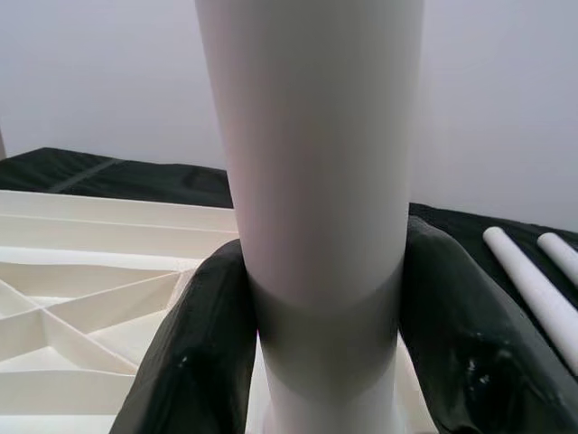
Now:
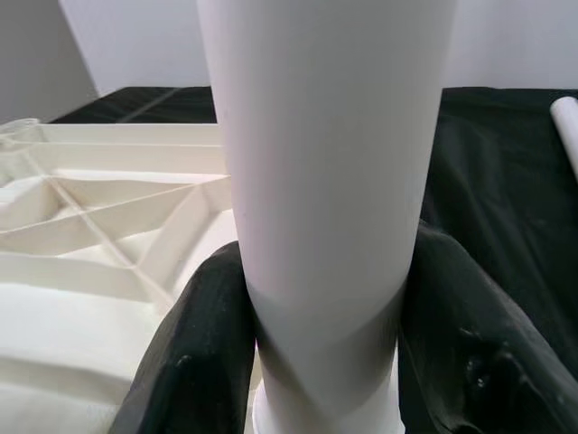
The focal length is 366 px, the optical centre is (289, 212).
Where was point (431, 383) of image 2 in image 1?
on the gripper
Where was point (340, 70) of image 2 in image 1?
out of view
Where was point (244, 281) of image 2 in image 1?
on the gripper
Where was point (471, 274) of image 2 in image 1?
on the gripper
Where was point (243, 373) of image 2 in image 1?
on the gripper
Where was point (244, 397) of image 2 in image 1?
on the gripper
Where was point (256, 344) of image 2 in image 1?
on the gripper
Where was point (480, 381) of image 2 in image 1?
on the gripper
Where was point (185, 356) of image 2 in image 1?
on the gripper
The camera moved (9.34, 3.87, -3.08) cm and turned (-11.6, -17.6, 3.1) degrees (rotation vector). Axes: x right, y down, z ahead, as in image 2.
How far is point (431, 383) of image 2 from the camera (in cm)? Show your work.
Match in image 1: it moves with the camera, so can't triangulate
Estimated depth ≈ 6.4 cm
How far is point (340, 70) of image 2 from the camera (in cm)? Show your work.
Match in image 1: out of view, so can't triangulate
Estimated depth ≈ 5.0 cm
